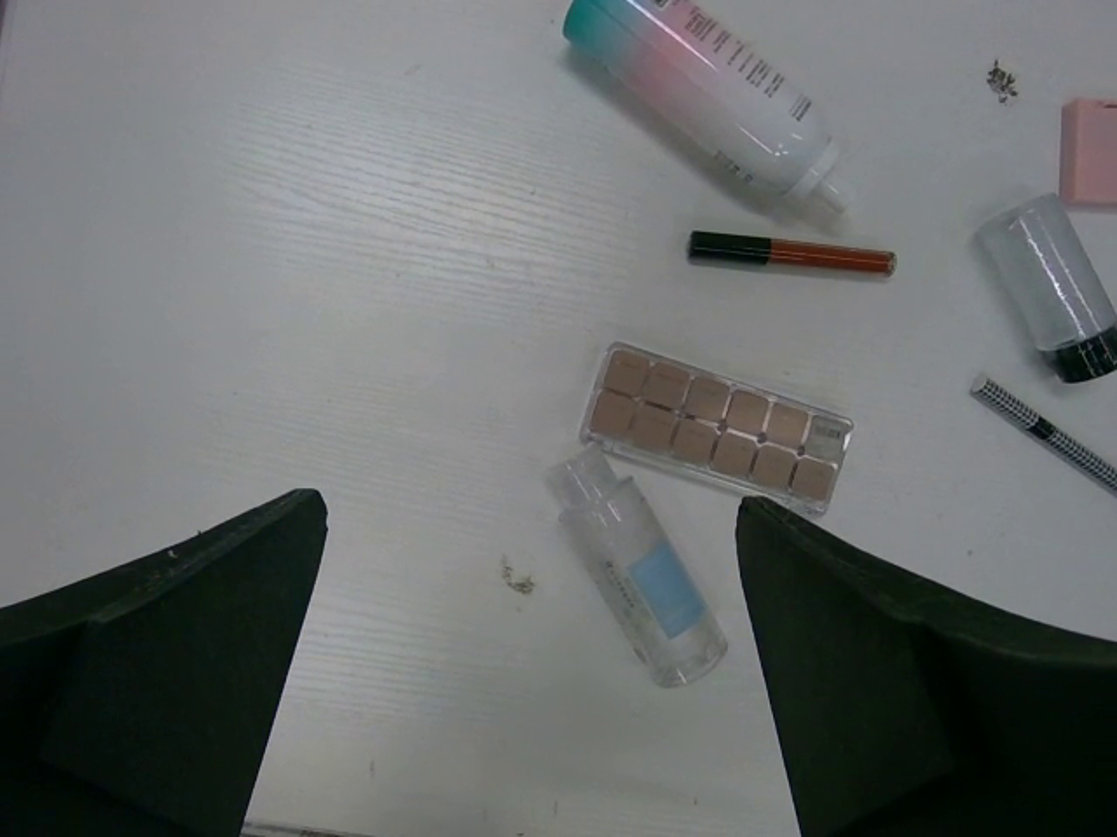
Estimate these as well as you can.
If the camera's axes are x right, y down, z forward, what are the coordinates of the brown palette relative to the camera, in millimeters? 52, -9, 328
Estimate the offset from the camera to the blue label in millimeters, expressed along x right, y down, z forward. 52, 72, 303
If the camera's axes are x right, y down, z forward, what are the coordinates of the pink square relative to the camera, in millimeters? 273, -159, 344
